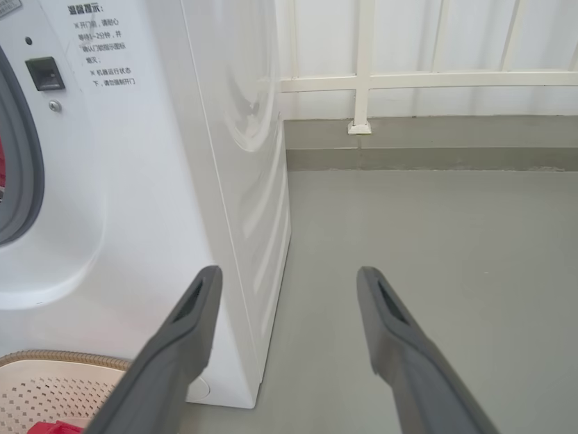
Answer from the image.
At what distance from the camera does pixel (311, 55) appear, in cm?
113

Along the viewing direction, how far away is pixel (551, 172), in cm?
102

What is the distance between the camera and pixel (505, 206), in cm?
89

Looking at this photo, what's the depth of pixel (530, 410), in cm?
46

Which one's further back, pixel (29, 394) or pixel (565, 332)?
pixel (565, 332)

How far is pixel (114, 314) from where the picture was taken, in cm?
36

